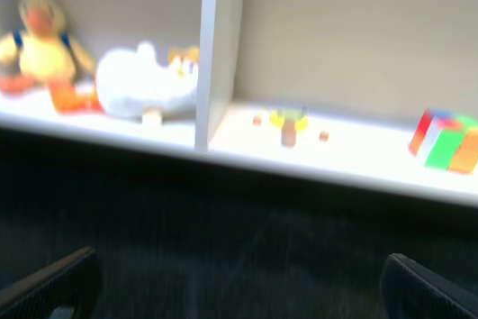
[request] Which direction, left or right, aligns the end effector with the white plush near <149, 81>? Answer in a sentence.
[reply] To bring the tool in line with the white plush near <149, 81>, nudge it left.
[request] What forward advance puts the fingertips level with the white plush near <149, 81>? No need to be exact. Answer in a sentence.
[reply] Ignoring sideways offset, the white plush near <149, 81> is ahead of the fingertips along the gripper's axis by 24 cm.
